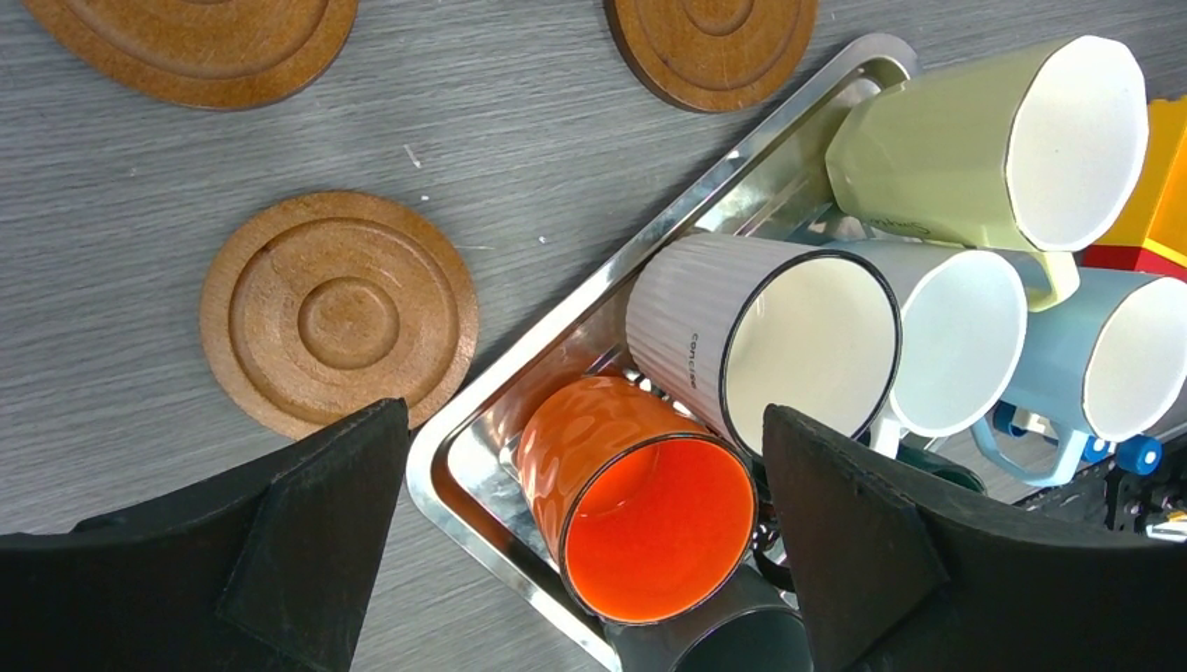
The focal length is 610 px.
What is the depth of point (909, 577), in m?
0.081
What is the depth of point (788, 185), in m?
0.324
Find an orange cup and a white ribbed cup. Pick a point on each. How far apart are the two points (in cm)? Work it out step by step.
Orange cup: pixel (636, 482), depth ≈ 31.7 cm
White ribbed cup: pixel (764, 328), depth ≈ 31.5 cm
Difference in the image plane ≈ 10.5 cm
Depth difference = 31.7 - 31.5 = 0.2 cm
Straight-line distance = √(difference in the image plane² + depth difference²) = √(10.5² + 0.2²) = 10.5 cm
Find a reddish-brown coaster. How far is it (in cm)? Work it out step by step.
Position in the image: (339, 301)
Edges: (201, 325), (475, 298)
Span in pixels = √((475 - 201)² + (325 - 298)²) = 275 px
True span ≈ 10.8 cm
Depth = focal length × true span / span in pixels = 610 × 10.8 / 275 = 24.0 cm
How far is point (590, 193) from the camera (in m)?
0.288
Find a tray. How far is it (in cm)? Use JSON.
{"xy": [760, 195], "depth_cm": 32.0}
